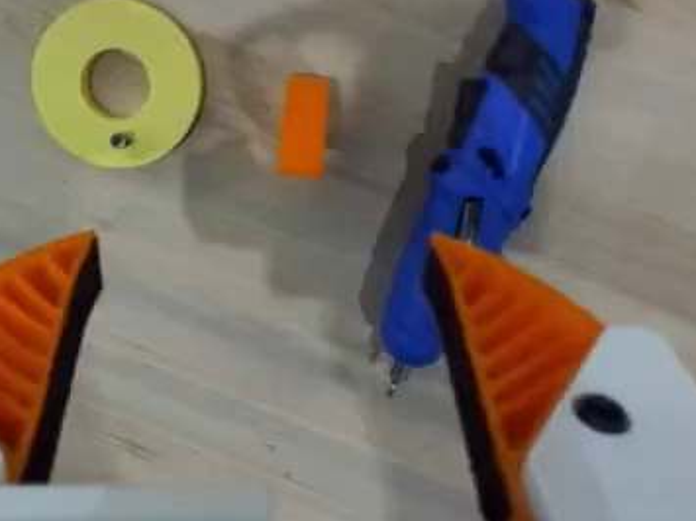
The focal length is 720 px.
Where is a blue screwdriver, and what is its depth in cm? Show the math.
Pixel: (516, 100)
Endpoints: (431, 171), (529, 209)
Apparent size = sqrt((529 - 431)^2 + (209 - 171)^2) = 105 px
Actual size: about 5.2 cm
Depth = focal length * actual size / apparent size = 720 * 5.2 / 105 = 35.7 cm
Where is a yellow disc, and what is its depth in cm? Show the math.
Pixel: (110, 22)
Endpoints: (32, 83), (200, 83)
Apparent size = 200 - 32 = 168 px
Actual size: about 8.9 cm
Depth = focal length * actual size / apparent size = 720 * 8.9 / 168 = 38.1 cm
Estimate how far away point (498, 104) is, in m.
0.345
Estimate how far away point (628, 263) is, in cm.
39.4
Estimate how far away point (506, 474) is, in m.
0.100
